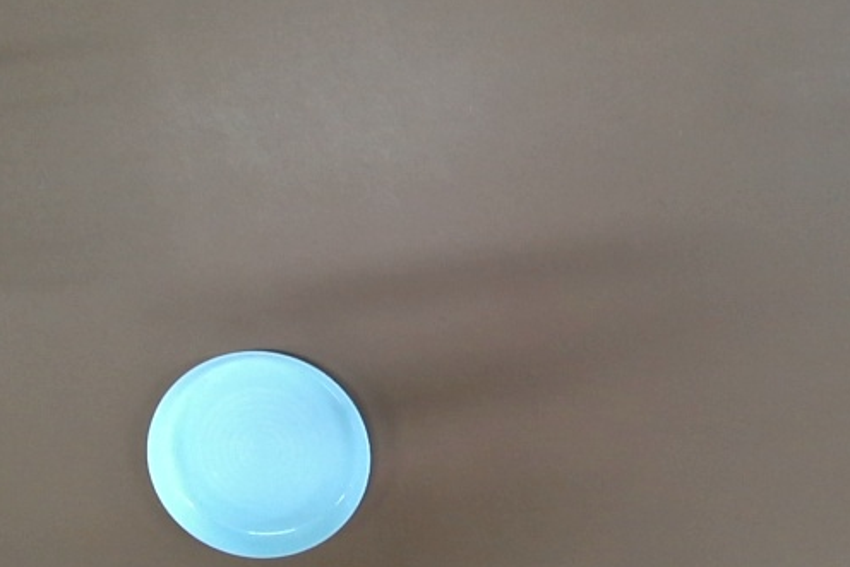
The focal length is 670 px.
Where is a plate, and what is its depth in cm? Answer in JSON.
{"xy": [261, 453], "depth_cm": 56.7}
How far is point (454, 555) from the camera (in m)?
0.595
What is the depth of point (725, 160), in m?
0.520
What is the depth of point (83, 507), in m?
0.578
